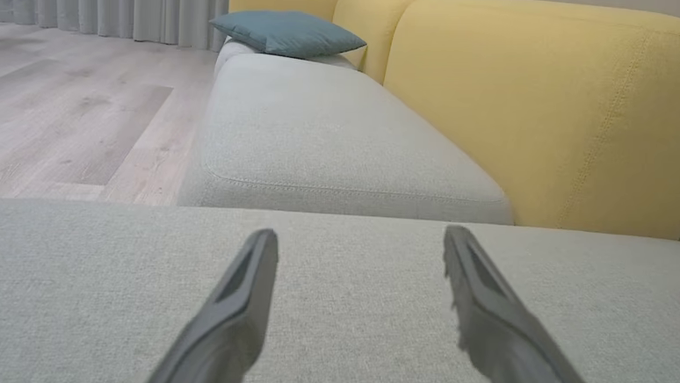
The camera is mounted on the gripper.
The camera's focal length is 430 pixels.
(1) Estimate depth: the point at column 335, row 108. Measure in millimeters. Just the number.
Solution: 955
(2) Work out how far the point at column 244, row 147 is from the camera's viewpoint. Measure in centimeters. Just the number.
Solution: 69.9
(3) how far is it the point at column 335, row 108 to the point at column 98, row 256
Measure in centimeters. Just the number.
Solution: 67.3
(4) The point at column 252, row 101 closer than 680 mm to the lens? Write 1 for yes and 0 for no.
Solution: 0
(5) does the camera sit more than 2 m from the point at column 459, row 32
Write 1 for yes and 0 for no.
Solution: 0
